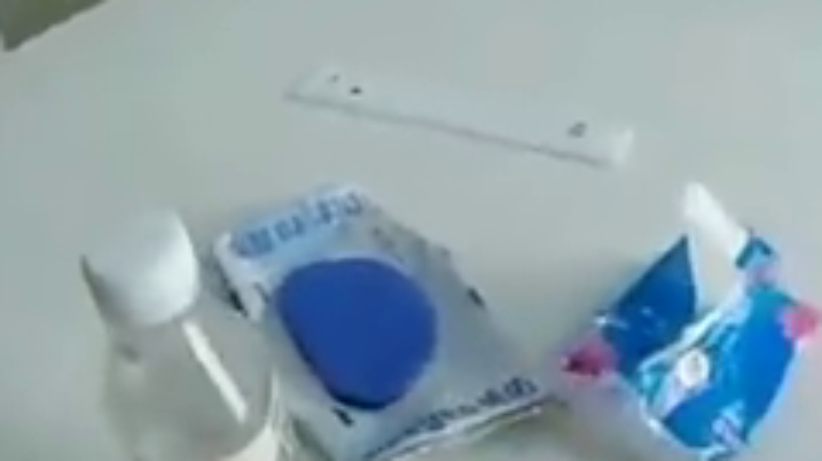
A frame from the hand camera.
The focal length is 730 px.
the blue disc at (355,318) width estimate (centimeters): 8
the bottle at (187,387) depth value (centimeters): 20
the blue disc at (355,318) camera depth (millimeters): 398
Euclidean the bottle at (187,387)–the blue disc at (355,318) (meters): 0.20
